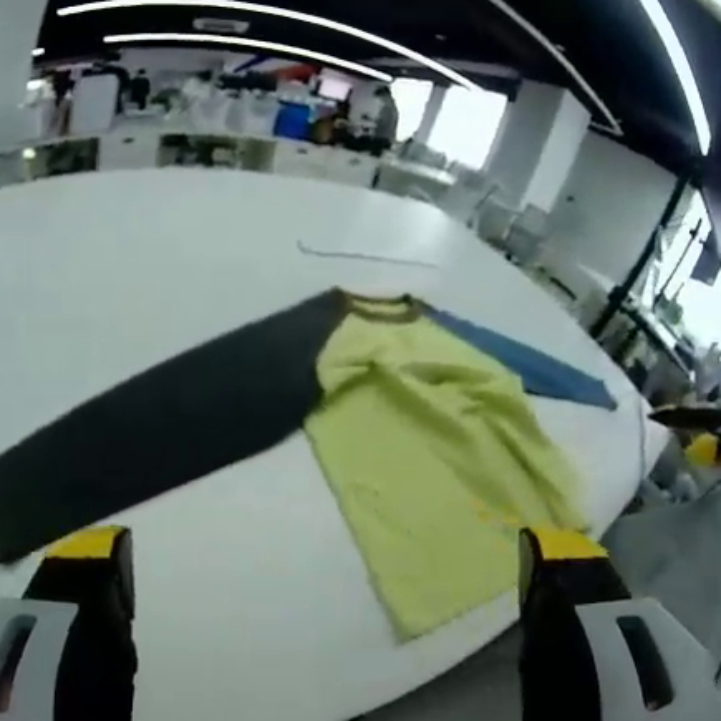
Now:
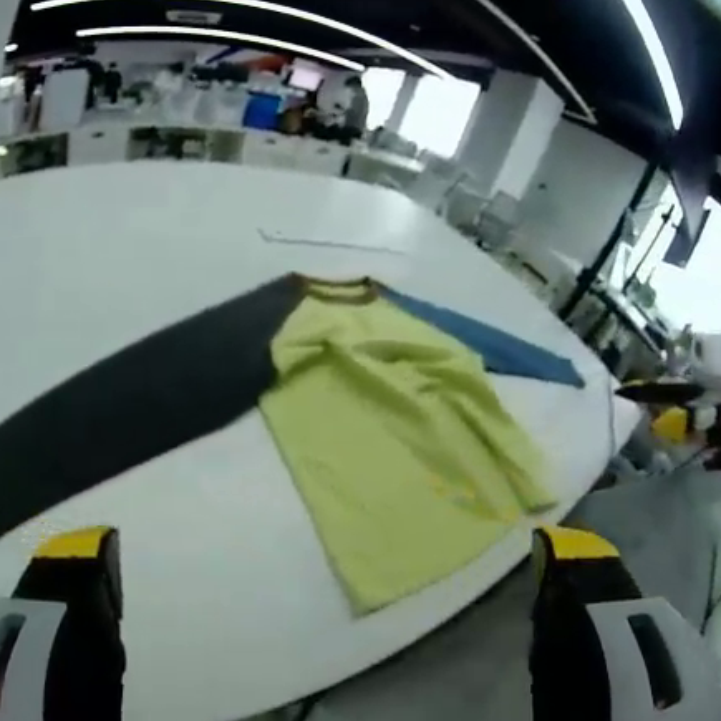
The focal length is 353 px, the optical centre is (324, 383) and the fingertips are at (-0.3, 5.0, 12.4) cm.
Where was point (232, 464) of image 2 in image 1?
[276, 487]
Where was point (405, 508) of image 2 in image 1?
[449, 532]
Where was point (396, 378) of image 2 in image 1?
[441, 400]
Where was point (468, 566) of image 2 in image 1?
[510, 590]
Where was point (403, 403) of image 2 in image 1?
[447, 425]
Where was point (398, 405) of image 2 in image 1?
[442, 426]
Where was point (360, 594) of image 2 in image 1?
[404, 620]
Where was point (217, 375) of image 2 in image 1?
[259, 389]
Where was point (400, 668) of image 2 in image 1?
[436, 696]
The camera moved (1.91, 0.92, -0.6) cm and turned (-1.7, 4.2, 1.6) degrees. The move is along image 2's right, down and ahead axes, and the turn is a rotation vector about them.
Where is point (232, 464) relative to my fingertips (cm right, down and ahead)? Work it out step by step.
Same point in image 1: (276, 487)
Lens distortion: too large to triangulate
Estimated depth ≈ 25.1 cm
Right of the camera ≈ -6.8 cm
Down from the camera ≈ 6.0 cm
From the fingertips = (right, down, depth) − fingertips = (-6.8, 6.0, 25.1) − (-0.3, 5.0, 12.4) = (-6.5, 1.0, 12.7) cm
Is that point where the fingertips would close? no
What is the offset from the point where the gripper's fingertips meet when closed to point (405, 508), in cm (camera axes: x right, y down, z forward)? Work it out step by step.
Same point in image 1: (449, 532)
Lens distortion: too large to triangulate
Estimated depth ≈ 26.5 cm
Right of the camera ≈ 6.4 cm
Down from the camera ≈ 9.9 cm
From the fingertips = (right, down, depth) − fingertips = (6.4, 9.9, 26.5) − (-0.3, 5.0, 12.4) = (6.7, 4.9, 14.1) cm
Is that point where the fingertips would close? no
